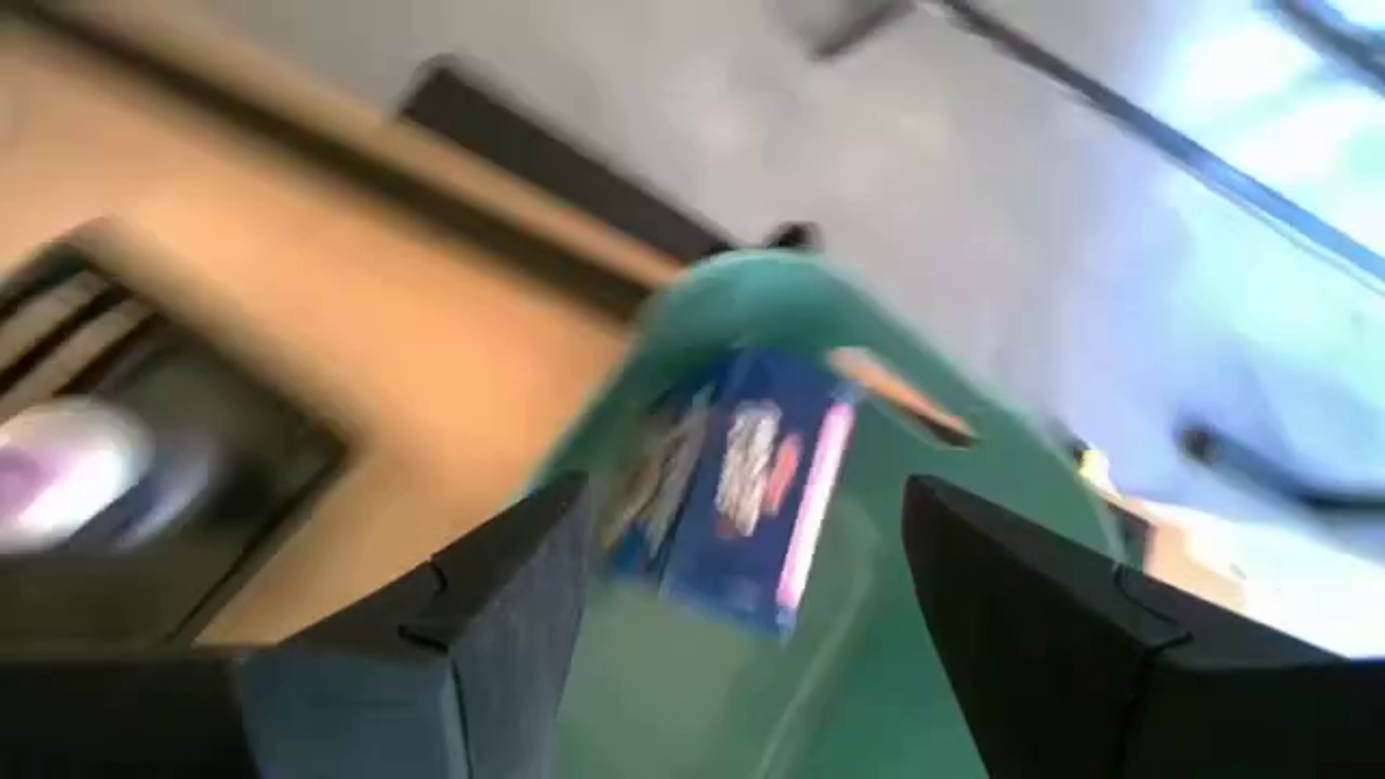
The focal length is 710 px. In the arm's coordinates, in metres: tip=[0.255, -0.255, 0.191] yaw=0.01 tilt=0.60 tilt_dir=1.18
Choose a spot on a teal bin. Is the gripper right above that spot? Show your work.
Teal bin: pixel (700, 700)
Spot straight below the gripper: (623, 513)
Error right in the image: about 0.047 m
Error up in the image: about -0.077 m
Image right, in the arm's axes = (cos(yaw), sin(yaw)) = (cos(0.01), sin(0.01)) = (1.000, 0.010)
Image up, in the arm's axes = (-sin(yaw), cos(yaw)) = (-0.010, 1.000)
Move = error right * image right + error up * image up = 0.047 * (1.000, 0.010) + (-0.077) * (-0.010, 1.000) = (0.048, -0.077) m
New position = tip + move = (0.255, -0.255) + (0.048, -0.077) = (0.303, -0.332) m
Distance to move = sqrt(0.048^2 + (-0.077)^2) = 0.091 m
Lined up (within 0.02 m)? 0.091 >= 0.02, so no
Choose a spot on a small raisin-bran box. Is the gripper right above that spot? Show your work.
Small raisin-bran box: pixel (715, 529)
Spot straight below the gripper: (623, 513)
Error right in the image: about 0.016 m
Error up in the image: about -0.005 m
Image right, in the arm's axes = (cos(yaw), sin(yaw)) = (cos(0.01), sin(0.01)) = (1.000, 0.010)
Image up, in the arm's axes = (-sin(yaw), cos(yaw)) = (-0.010, 1.000)
Move = error right * image right + error up * image up = 0.016 * (1.000, 0.010) + (-0.005) * (-0.010, 1.000) = (0.016, -0.005) m
New position = tip + move = (0.255, -0.255) + (0.016, -0.005) = (0.271, -0.260) m
Distance to move = sqrt(0.016^2 + (-0.005)^2) = 0.017 m
Lined up (within 0.02 m)? 0.017 < 0.02, so yes
